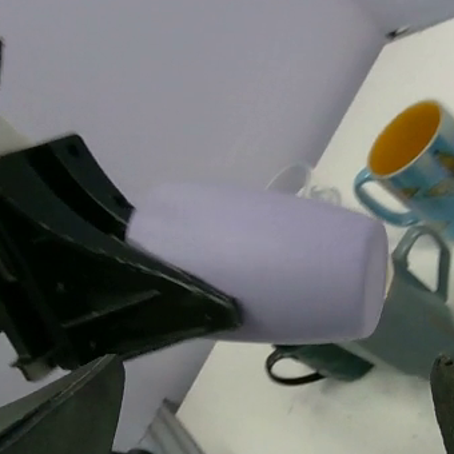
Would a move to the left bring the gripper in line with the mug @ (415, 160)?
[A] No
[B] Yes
A
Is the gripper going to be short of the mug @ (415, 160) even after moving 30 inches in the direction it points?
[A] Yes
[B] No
B
